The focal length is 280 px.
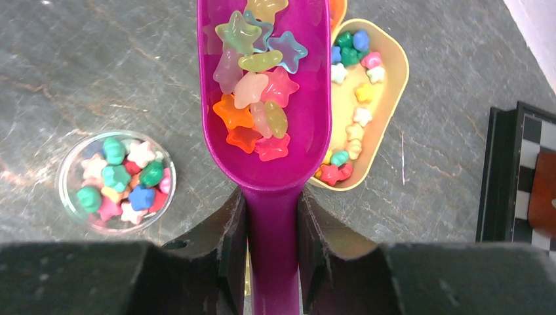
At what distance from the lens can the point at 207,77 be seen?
0.129m

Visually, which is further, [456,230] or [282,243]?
[456,230]

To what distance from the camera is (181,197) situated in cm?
28.8

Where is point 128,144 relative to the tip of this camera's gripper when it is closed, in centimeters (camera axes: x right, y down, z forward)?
(-13.0, -3.0, 10.1)

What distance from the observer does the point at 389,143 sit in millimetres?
364

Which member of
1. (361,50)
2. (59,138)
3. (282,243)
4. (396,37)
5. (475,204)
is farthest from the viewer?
(475,204)

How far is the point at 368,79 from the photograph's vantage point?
35.3 cm

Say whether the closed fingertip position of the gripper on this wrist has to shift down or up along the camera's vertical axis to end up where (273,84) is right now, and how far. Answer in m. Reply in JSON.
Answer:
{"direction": "up", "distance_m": 0.054}

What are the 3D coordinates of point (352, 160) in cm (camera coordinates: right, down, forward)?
(8.8, 0.2, 32.8)

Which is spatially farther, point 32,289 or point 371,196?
point 371,196

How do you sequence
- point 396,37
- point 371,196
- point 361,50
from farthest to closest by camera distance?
point 396,37 > point 371,196 > point 361,50

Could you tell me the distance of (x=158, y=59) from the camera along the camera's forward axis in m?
0.288

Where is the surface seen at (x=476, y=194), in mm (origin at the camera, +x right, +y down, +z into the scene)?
(288, 52, 404)

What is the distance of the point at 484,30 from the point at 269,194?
1.605 feet

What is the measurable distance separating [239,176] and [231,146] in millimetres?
20

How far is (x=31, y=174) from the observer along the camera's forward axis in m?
0.251

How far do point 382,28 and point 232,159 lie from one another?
0.335m

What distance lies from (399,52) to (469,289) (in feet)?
1.137

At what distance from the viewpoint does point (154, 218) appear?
0.255 meters

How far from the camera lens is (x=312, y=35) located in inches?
5.29

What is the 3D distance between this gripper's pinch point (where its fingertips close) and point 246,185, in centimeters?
3.1

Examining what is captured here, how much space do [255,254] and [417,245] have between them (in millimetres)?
99

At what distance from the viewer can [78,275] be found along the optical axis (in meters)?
0.031

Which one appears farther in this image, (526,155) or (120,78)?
(526,155)

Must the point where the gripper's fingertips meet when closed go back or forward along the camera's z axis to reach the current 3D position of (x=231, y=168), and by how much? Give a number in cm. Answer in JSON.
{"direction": "back", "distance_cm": 2.2}

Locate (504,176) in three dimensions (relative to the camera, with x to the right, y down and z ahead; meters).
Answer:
(0.314, 0.024, 0.387)

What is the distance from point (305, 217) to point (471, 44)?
464 millimetres
